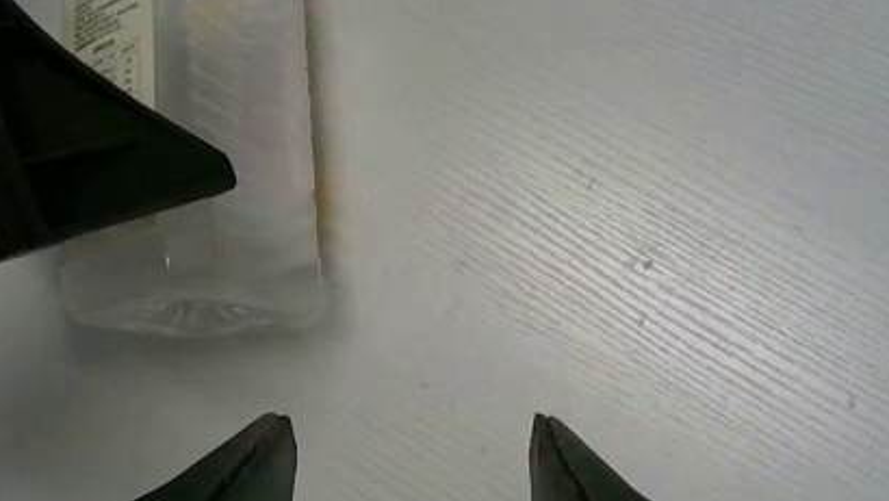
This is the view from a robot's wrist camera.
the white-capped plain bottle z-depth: 32.6 centimetres
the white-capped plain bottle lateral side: Left
